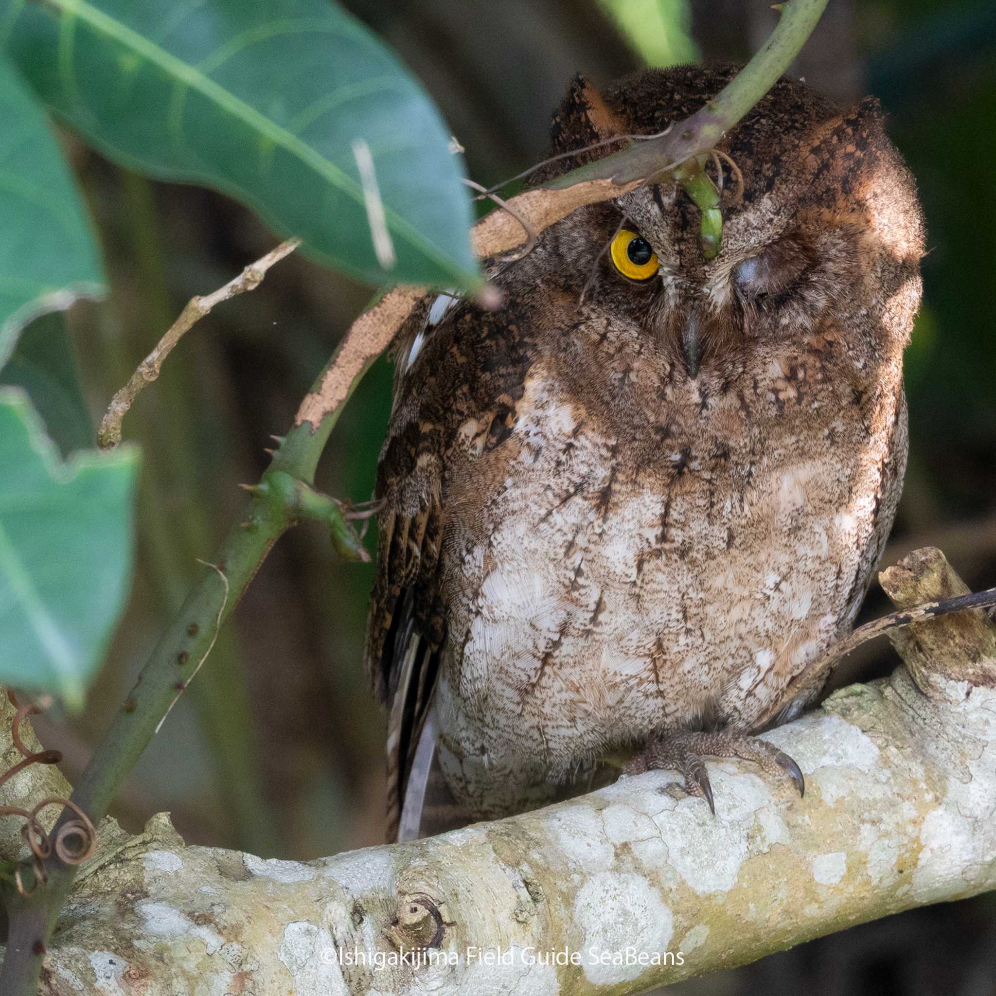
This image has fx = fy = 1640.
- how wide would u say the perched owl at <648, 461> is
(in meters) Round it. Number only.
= 0.12
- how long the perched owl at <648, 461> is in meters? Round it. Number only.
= 0.18
